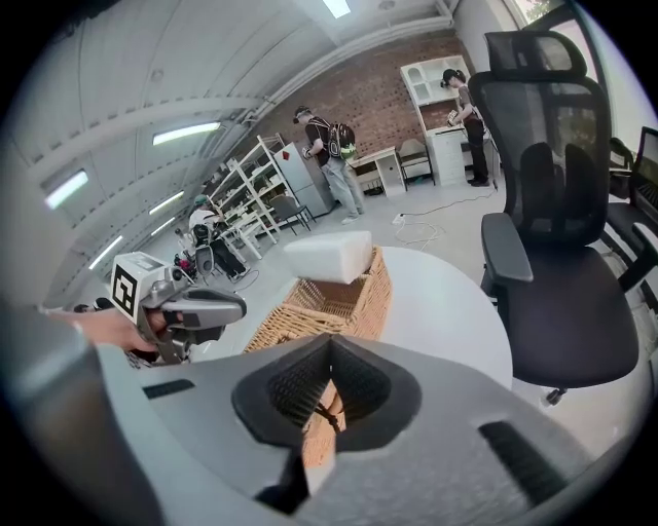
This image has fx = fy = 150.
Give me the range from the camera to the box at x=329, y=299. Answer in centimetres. 29.8 centimetres.
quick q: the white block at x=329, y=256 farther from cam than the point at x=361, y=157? No.
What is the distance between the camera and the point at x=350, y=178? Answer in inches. 79.0 inches.
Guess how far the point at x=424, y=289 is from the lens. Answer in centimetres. 23.7 centimetres.
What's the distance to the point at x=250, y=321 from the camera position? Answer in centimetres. 153.3 centimetres.
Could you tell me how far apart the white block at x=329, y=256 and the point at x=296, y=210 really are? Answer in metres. 2.505 metres.
